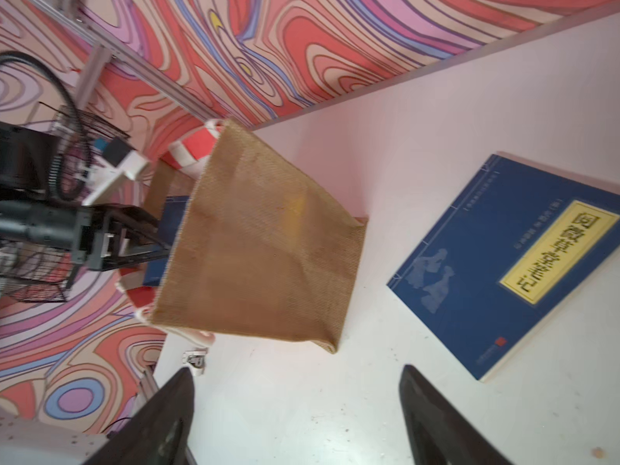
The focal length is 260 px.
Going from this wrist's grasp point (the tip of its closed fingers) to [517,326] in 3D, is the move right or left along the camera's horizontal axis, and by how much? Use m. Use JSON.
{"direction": "right", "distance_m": 0.192}

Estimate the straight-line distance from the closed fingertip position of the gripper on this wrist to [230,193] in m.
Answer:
0.20

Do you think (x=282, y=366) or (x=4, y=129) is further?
(x=282, y=366)

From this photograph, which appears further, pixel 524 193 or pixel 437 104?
pixel 437 104

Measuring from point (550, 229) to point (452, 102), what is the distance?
0.20 metres

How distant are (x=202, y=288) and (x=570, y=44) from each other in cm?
46.3

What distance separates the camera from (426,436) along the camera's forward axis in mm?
85

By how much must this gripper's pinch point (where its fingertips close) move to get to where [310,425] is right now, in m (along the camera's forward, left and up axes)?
(0.264, -0.003, -0.197)

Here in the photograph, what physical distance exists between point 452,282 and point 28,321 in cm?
87.9

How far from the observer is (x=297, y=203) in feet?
1.01

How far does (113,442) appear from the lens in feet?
0.20

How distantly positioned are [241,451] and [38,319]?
1.902 ft

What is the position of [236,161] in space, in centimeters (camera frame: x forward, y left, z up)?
(25.5, 7.3, 6.6)

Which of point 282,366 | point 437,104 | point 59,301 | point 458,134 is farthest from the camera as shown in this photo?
point 59,301

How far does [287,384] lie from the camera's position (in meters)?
0.40

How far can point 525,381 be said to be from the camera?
239 mm

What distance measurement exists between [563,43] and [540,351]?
0.32 metres

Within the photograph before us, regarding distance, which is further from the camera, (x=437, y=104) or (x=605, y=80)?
(x=437, y=104)

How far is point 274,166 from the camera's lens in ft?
0.92

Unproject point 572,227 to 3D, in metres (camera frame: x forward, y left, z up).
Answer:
(0.249, -0.239, 0.004)

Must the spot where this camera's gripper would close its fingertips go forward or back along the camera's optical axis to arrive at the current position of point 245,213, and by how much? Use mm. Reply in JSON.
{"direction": "forward", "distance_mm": 174}

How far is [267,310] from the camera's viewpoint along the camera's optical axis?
28.9 cm

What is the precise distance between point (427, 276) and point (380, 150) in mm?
210

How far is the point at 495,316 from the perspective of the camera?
259mm

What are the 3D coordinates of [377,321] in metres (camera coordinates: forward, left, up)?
(0.343, -0.086, -0.108)

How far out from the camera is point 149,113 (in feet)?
2.33

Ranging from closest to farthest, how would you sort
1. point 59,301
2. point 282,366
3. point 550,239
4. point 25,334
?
point 550,239 → point 282,366 → point 59,301 → point 25,334
